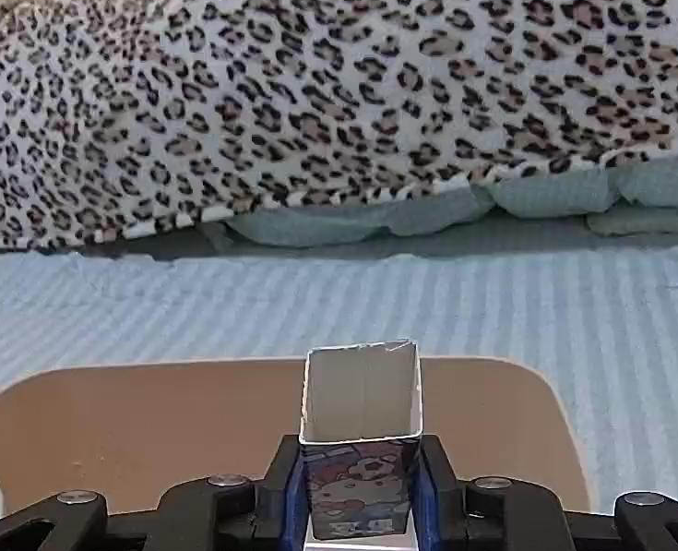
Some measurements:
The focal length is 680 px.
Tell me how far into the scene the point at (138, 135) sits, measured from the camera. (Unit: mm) About 731 mm from the camera.
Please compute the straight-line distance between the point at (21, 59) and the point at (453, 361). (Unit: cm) approx 76.9 cm
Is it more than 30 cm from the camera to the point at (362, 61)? Yes.
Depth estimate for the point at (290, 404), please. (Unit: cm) About 34.2 cm.
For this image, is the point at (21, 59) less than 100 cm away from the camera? Yes.
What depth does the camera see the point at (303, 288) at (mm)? Approximately 680 mm.
